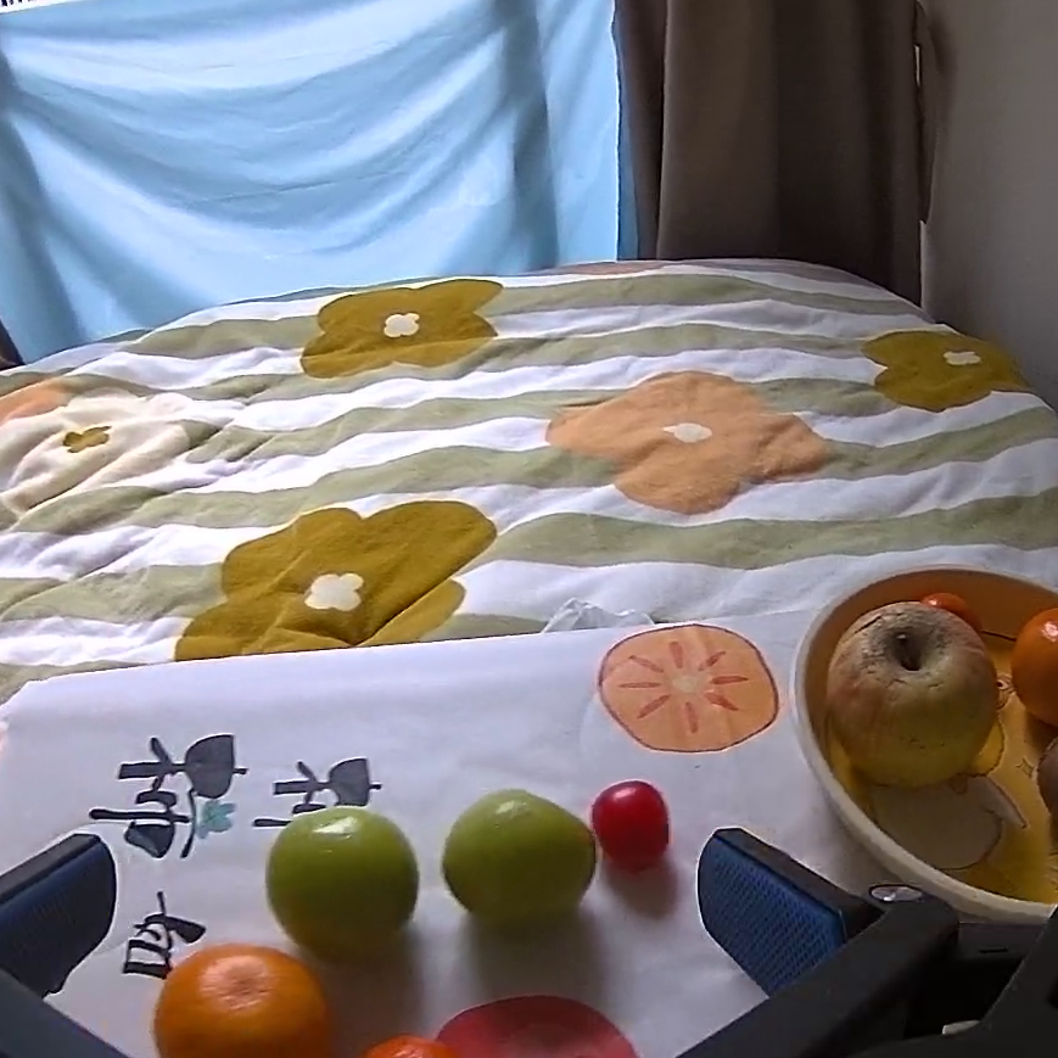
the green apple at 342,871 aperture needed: 5.4 centimeters
